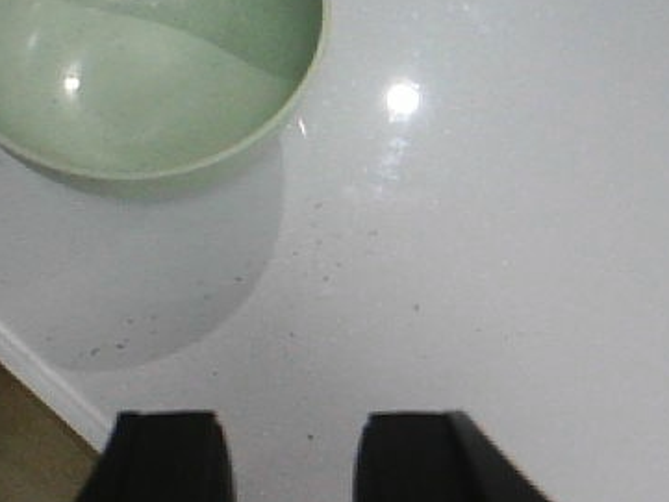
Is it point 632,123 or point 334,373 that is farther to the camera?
point 632,123

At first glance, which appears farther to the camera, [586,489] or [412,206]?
[412,206]

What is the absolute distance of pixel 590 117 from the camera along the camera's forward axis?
1.238 feet

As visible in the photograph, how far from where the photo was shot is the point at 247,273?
13.22 inches

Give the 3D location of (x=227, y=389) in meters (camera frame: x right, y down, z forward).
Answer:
(-0.038, 0.049, 0.319)

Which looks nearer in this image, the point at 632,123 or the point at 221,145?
the point at 221,145

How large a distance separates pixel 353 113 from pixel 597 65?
0.106 metres

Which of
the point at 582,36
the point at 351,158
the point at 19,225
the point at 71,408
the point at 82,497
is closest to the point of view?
the point at 82,497

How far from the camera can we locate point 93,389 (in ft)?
1.030

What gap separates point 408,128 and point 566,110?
0.066 m

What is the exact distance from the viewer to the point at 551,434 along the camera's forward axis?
0.326 meters

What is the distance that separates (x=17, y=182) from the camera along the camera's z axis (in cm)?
34.0

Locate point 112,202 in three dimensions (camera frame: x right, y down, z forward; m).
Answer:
(-0.084, -0.018, 0.340)

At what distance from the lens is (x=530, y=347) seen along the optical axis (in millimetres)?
337

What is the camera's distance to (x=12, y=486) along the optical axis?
982 millimetres

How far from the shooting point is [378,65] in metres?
0.377

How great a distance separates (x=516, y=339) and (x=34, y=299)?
0.575 ft

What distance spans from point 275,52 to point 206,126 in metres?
0.038

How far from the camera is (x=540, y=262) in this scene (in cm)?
35.0

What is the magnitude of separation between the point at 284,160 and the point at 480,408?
4.66 inches

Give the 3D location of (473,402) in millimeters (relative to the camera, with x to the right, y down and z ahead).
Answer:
(49, 53, 327)

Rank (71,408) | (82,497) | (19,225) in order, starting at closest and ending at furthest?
(82,497) → (71,408) → (19,225)

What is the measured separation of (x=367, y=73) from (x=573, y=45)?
89 millimetres
